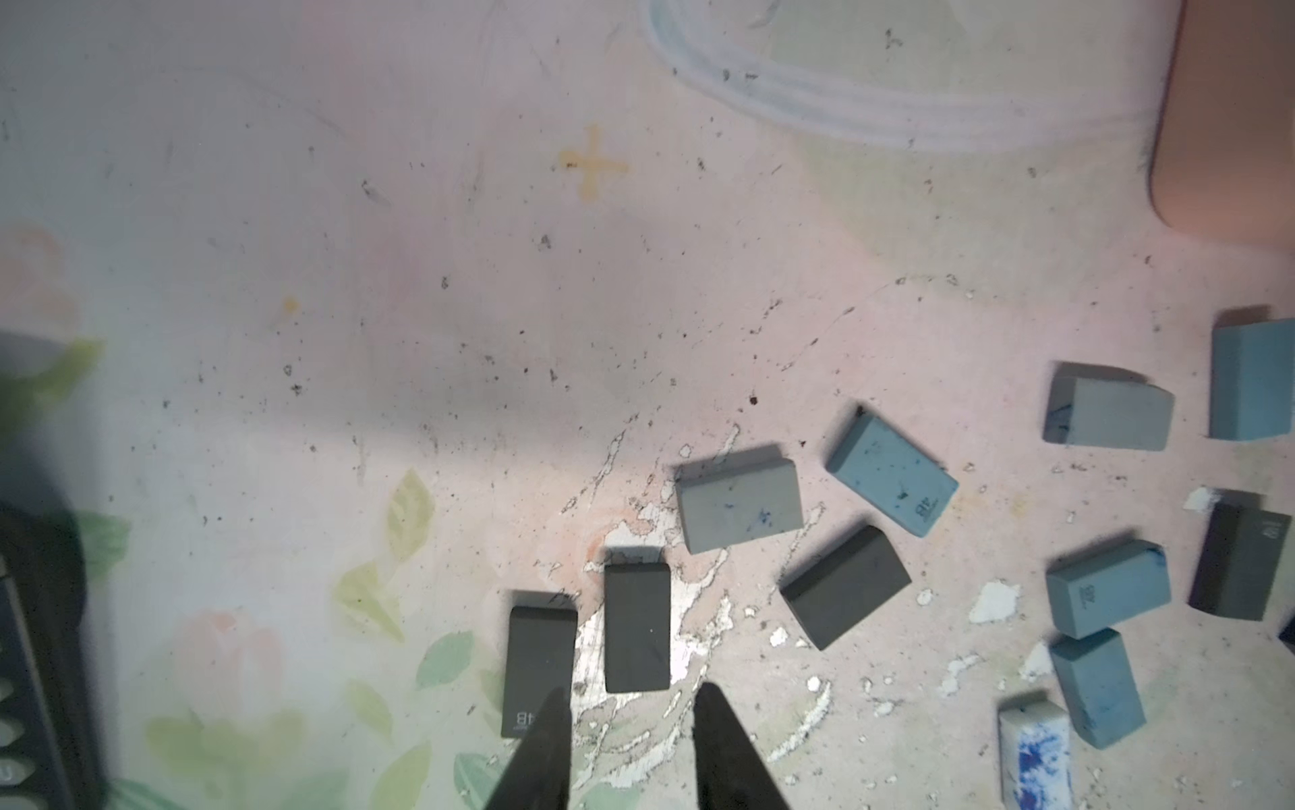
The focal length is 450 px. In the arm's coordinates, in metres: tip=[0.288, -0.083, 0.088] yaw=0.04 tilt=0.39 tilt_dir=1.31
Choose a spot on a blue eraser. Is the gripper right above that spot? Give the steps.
Blue eraser: pixel (879, 465)
Where the gripper would land: (609, 556)
Offset right in the picture ≈ 0.100 m
Offset up in the picture ≈ 0.031 m
Picture right, in the arm's axes = (cos(yaw), sin(yaw)) = (cos(0.04), sin(0.04)) = (0.999, 0.040)
Picture up, in the arm's axes = (-sin(yaw), cos(yaw)) = (-0.040, 0.999)
Move = offset right × picture right + offset up × picture up = 0.100 × (0.999, 0.040) + 0.031 × (-0.040, 0.999) = (0.099, 0.035) m
Goal = tip + move = (0.288, -0.083) + (0.099, 0.035) = (0.387, -0.048) m
Length of the move = √(0.099² + 0.035²) = 0.105 m
Lined up (within 0.02 m)? 0.105 ≥ 0.02, so no
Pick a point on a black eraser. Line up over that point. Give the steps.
Black eraser: pixel (636, 651)
Where the gripper would land: (609, 556)
Offset right in the picture ≈ 0.010 m
Offset up in the picture ≈ -0.031 m
Picture right, in the arm's axes = (cos(yaw), sin(yaw)) = (cos(0.04), sin(0.04)) = (0.999, 0.040)
Picture up, in the arm's axes = (-sin(yaw), cos(yaw)) = (-0.040, 0.999)
Move = offset right × picture right + offset up × picture up = 0.010 × (0.999, 0.040) + (-0.031) × (-0.040, 0.999) = (0.011, -0.031) m
Goal = tip + move = (0.288, -0.083) + (0.011, -0.031) = (0.299, -0.114) m
Length of the move = √(0.011² + (-0.031)²) = 0.033 m
Lined up before moving (within 0.02 m)? 0.033 ≥ 0.02, so no
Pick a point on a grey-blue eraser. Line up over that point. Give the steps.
Grey-blue eraser: pixel (1108, 586)
Where the gripper would land: (609, 556)
Offset right in the picture ≈ 0.203 m
Offset up in the picture ≈ -0.017 m
Picture right, in the arm's axes = (cos(yaw), sin(yaw)) = (cos(0.04), sin(0.04)) = (0.999, 0.040)
Picture up, in the arm's axes = (-sin(yaw), cos(yaw)) = (-0.040, 0.999)
Move = offset right × picture right + offset up × picture up = 0.203 × (0.999, 0.040) + (-0.017) × (-0.040, 0.999) = (0.203, -0.009) m
Goal = tip + move = (0.288, -0.083) + (0.203, -0.009) = (0.491, -0.092) m
Length of the move = √(0.203² + (-0.009)²) = 0.203 m
Lined up before moving (within 0.02 m)? 0.203 ≥ 0.02, so no
